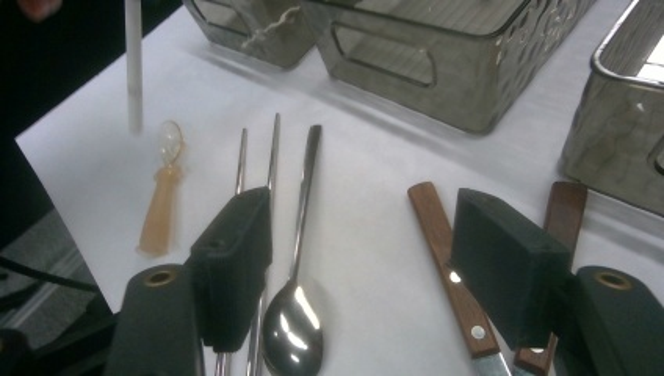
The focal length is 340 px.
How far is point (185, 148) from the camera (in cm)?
31.2
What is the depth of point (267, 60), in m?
0.34
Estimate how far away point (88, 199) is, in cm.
31.5
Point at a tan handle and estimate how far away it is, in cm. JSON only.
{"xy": [155, 235], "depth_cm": 25.1}
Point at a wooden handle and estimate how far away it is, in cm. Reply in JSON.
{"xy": [483, 347], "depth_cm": 15.3}
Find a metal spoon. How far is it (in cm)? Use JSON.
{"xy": [292, 325], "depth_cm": 18.3}
